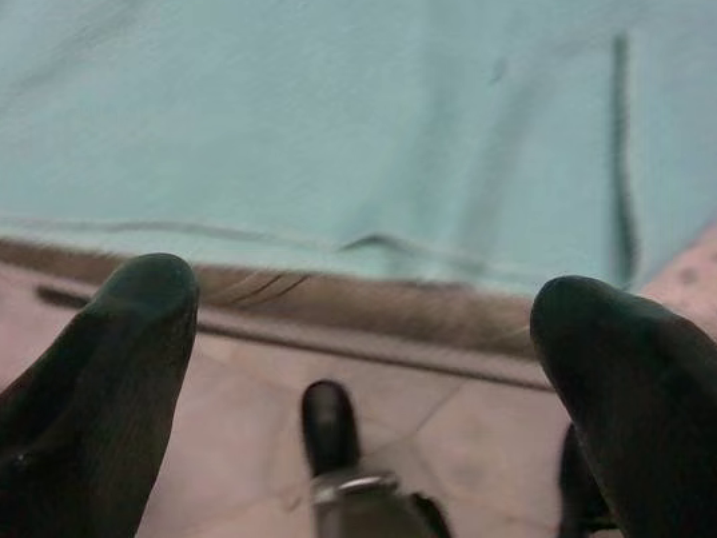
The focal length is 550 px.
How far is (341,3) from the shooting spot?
24.0 cm

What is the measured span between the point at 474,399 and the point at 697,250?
47.5 centimetres

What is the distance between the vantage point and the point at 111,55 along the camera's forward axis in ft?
0.769

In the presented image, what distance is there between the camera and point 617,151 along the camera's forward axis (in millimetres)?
245

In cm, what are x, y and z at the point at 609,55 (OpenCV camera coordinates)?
(11.5, -9.8, 24.7)

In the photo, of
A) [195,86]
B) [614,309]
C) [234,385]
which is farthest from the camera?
[234,385]

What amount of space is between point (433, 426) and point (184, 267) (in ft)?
2.098

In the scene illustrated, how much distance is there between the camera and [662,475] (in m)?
0.070

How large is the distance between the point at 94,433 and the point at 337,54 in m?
0.215

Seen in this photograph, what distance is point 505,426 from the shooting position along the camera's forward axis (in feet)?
2.279

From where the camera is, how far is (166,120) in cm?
23.7

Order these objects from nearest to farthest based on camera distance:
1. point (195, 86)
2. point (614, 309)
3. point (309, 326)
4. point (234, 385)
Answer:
point (614, 309)
point (195, 86)
point (309, 326)
point (234, 385)

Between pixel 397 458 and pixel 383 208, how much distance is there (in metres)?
0.525

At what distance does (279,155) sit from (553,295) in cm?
16.6

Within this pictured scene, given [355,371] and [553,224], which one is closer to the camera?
[553,224]

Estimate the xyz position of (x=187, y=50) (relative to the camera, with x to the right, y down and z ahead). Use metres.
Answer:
(-0.077, -0.099, 0.236)

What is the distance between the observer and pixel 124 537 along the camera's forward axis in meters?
0.074

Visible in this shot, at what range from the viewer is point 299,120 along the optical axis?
0.239 m

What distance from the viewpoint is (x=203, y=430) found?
0.683 meters

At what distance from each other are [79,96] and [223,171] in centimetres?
7.4

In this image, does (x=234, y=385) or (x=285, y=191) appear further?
(x=234, y=385)

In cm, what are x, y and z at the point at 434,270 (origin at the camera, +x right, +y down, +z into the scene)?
(3.4, 0.1, 23.9)

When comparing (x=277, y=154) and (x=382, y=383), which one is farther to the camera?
(x=382, y=383)
